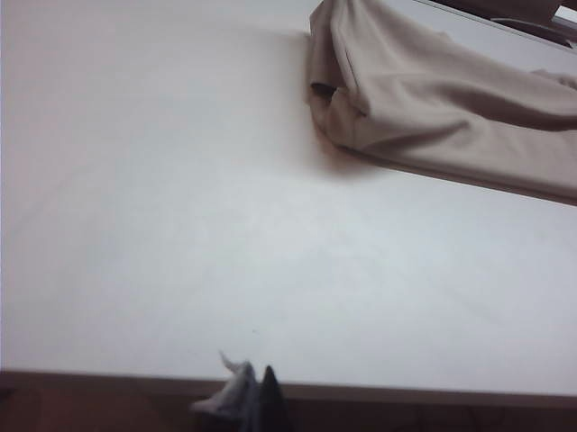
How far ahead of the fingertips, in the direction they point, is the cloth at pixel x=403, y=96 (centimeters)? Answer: 27.7 cm ahead.
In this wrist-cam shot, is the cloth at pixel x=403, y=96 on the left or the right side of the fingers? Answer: Hmm, right.
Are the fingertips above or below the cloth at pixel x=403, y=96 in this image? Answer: The fingertips appear below the cloth at pixel x=403, y=96 in the image.
